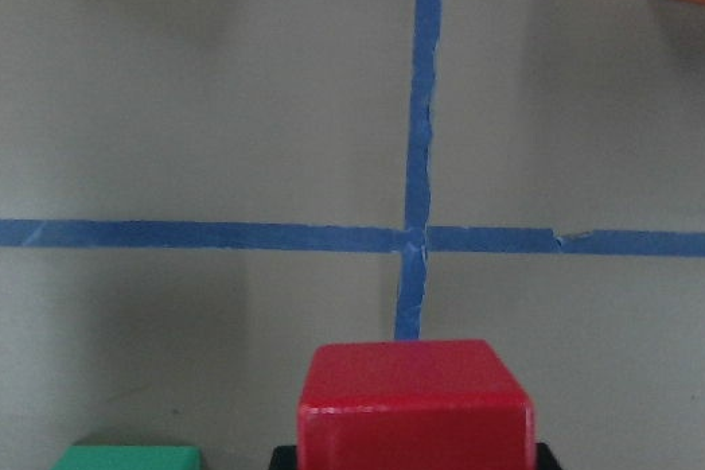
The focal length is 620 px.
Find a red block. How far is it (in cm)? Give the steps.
Position in the image: (417, 446)
Endpoints: (299, 457), (534, 457)
Apparent size = 534 - 299 = 235 px
Real size ≈ 4.8 cm
Distance from the camera = focal length × real size / apparent size = 620 × 4.8 / 235 = 12.7 cm
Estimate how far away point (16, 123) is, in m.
0.220
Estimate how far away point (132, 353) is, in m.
0.234
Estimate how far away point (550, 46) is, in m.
0.233
